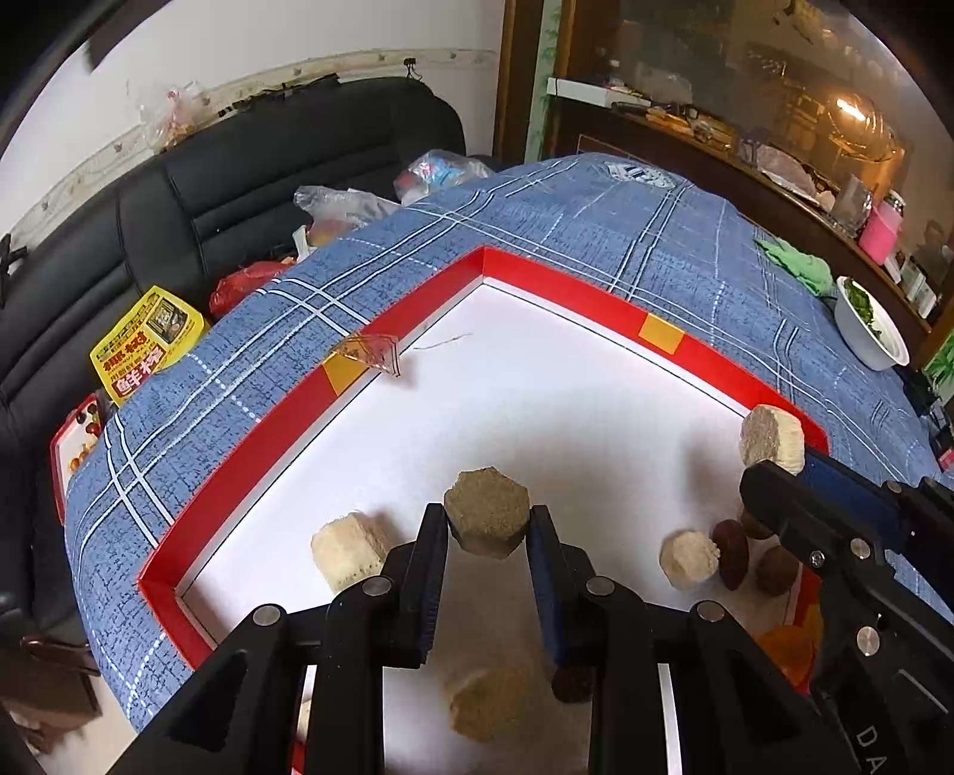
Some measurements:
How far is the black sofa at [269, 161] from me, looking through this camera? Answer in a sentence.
Along the camera's viewing axis, the black sofa at [269, 161] is 64.4cm out.
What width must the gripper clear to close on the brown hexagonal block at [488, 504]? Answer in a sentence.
In reality, the brown hexagonal block at [488, 504] is 2.7cm wide.
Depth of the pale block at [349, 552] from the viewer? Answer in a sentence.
In camera coordinates, the pale block at [349, 552] has a depth of 10.6cm.
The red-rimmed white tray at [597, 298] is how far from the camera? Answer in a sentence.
The red-rimmed white tray at [597, 298] appears at a camera distance of 20.0cm.
